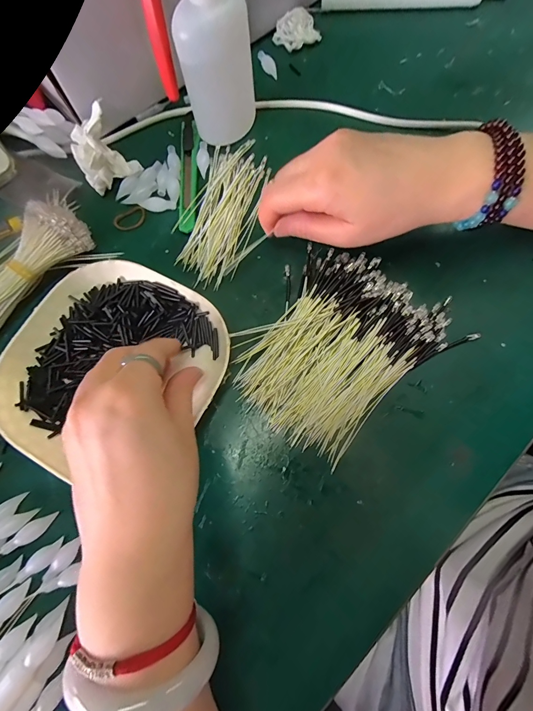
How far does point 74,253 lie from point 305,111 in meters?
0.233

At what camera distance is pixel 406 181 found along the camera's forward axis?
0.190 m

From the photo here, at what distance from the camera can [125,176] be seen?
277 millimetres

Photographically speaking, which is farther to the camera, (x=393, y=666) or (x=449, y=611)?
(x=393, y=666)

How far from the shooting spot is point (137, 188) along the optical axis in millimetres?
274

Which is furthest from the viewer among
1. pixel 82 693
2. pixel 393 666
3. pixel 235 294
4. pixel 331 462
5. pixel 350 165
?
pixel 393 666

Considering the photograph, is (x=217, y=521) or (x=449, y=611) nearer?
(x=217, y=521)

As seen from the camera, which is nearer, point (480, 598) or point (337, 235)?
point (337, 235)

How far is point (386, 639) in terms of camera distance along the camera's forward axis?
309 mm

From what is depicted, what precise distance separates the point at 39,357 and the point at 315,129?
0.303 meters

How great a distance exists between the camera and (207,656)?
6.02 inches

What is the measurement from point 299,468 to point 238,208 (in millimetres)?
208

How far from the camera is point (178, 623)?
14.2cm

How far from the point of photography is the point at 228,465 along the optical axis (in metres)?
0.215

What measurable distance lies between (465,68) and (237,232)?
263 millimetres

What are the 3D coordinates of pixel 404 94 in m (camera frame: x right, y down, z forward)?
(0.124, -0.233, 0.294)

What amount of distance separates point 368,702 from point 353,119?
53.6 centimetres

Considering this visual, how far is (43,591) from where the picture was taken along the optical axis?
19.0cm

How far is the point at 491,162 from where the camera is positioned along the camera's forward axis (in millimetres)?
186

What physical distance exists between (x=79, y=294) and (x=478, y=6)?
0.460 meters

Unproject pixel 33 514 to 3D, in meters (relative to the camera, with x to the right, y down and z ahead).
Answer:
(-0.147, 0.100, 0.207)

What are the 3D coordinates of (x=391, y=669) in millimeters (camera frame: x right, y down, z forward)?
(115, 291, 304)

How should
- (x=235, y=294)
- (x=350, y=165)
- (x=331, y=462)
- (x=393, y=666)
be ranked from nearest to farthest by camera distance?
1. (x=350, y=165)
2. (x=331, y=462)
3. (x=235, y=294)
4. (x=393, y=666)
